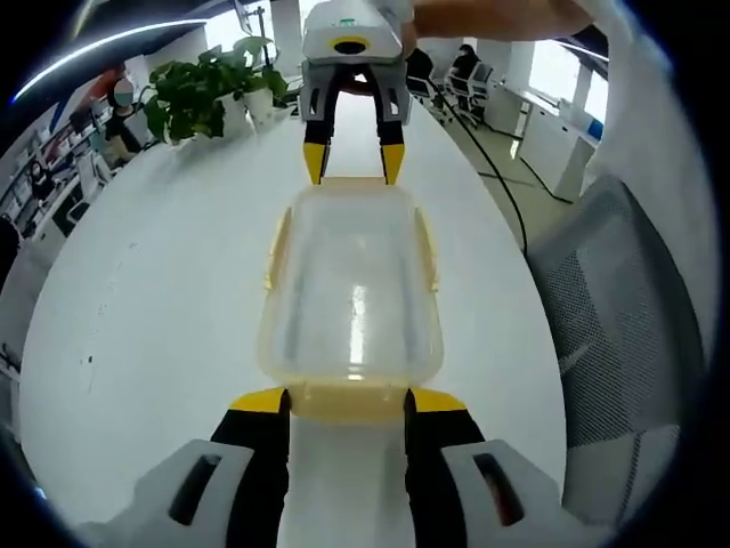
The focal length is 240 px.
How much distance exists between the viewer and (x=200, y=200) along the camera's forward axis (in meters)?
0.34

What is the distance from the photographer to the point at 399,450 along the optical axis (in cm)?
15.0

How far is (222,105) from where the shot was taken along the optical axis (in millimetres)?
393

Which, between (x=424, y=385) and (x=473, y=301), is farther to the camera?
(x=473, y=301)

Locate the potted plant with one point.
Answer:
(200, 96)

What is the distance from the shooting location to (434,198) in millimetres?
324

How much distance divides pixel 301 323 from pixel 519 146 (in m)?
3.57

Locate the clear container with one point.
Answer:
(351,285)

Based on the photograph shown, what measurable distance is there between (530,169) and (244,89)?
282.4 cm

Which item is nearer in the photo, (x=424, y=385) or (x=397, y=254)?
(x=424, y=385)

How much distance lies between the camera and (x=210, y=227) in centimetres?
29.7

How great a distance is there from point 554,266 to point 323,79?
33.6cm

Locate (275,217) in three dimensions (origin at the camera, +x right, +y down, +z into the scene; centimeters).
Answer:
(-11.0, -7.9, 30.1)

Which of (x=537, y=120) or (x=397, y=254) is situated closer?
(x=397, y=254)

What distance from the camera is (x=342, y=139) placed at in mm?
443

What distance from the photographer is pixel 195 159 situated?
0.45 meters

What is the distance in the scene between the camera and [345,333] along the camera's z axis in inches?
7.52

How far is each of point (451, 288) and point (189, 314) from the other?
284mm

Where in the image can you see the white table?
(149, 297)

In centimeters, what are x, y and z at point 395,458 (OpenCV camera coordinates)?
(2.8, 14.0, 14.6)
